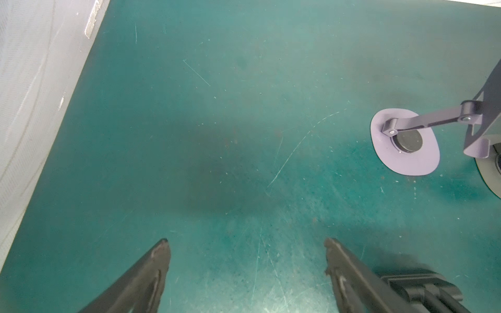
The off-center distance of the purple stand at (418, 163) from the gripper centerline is twenty-one centimetres right.
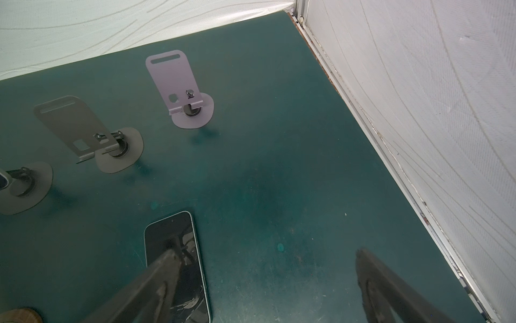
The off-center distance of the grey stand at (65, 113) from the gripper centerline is twenty-seven centimetres left.
